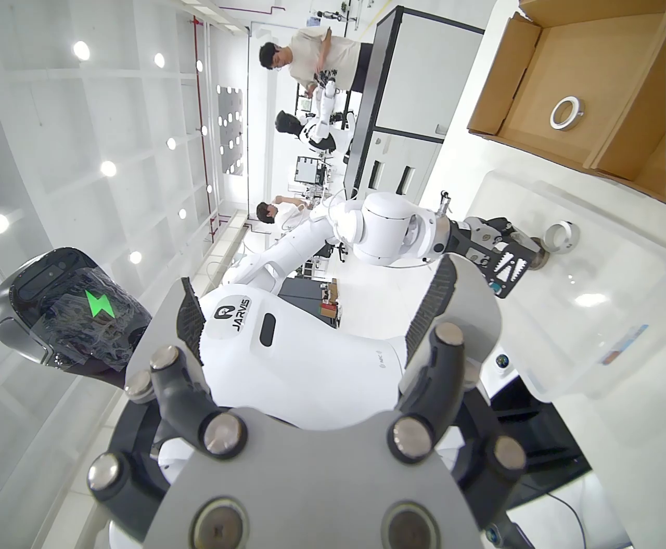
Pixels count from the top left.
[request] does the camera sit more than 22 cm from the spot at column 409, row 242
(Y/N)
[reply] Y.
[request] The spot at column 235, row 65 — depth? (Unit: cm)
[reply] 531.6 cm.
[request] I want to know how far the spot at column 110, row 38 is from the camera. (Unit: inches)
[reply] 123.3 in.
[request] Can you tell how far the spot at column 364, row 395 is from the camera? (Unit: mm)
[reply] 415 mm.
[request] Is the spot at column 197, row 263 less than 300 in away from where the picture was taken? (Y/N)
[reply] Y.
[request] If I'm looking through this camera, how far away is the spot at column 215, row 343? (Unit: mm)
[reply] 377 mm.
